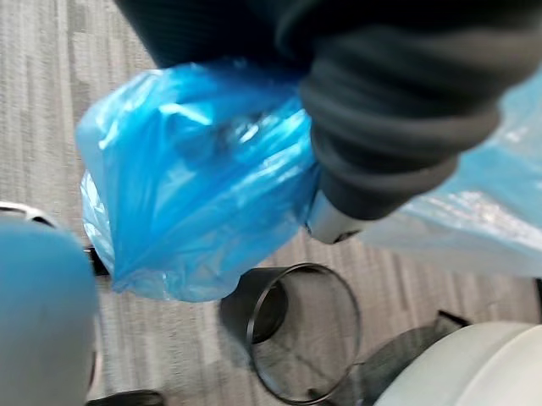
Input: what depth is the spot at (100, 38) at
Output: It's 531mm away.
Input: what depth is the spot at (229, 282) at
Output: It's 121mm away.
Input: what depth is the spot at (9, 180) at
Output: It's 433mm away.
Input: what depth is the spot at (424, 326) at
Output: It's 903mm away.
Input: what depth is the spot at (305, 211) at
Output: It's 101mm away.
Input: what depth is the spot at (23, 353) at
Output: It's 114mm away.
